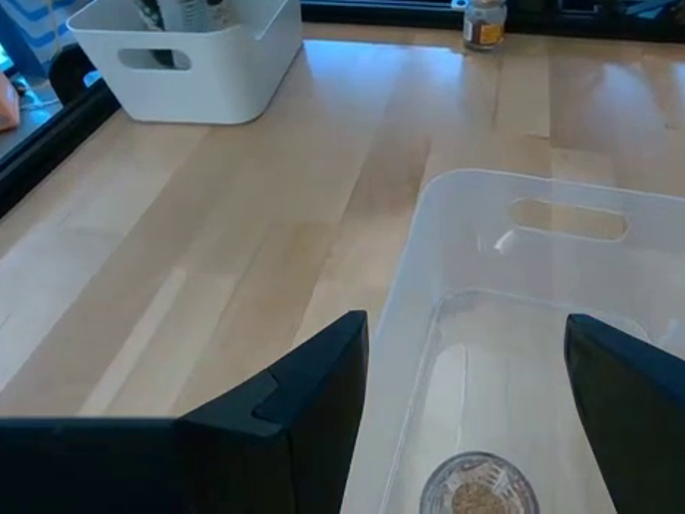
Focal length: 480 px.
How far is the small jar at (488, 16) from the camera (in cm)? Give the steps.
Physical size ≈ 4.0 cm
Endpoints: (464, 16), (505, 16)
Apparent size = 505 − 464 = 41 px
Depth = focal length × physical size / apparent size = 480 × 4.0 / 41 = 46.8 cm
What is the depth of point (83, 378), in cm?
25.2
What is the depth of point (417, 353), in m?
0.258
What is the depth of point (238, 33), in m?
0.356
